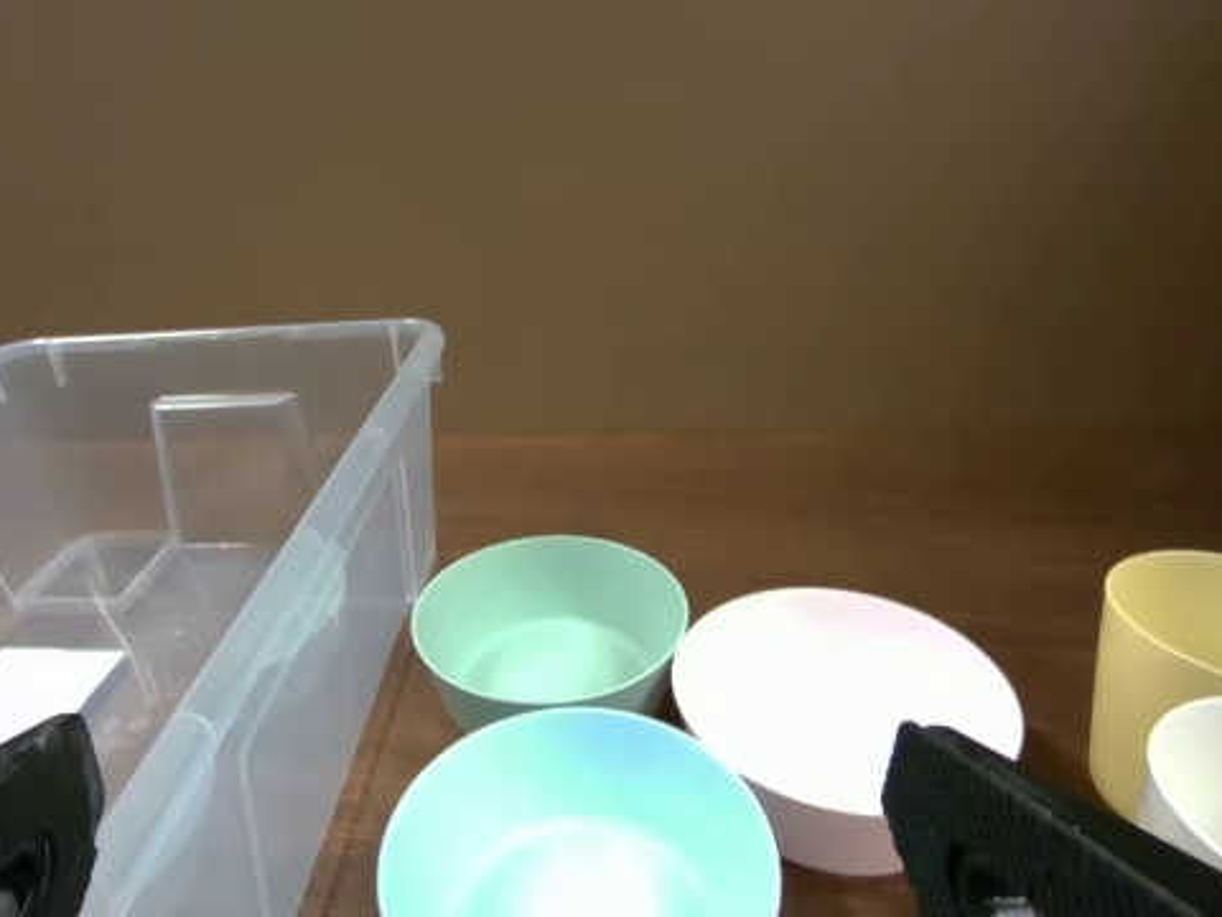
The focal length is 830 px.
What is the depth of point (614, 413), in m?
0.628
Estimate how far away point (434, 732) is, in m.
0.362
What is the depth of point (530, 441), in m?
0.633
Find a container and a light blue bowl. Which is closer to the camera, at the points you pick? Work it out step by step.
Container: pixel (141, 497), depth ≈ 51.9 cm
Light blue bowl: pixel (576, 813), depth ≈ 30.5 cm
Comparison: 30.5 < 51.9
Closer to the camera: light blue bowl
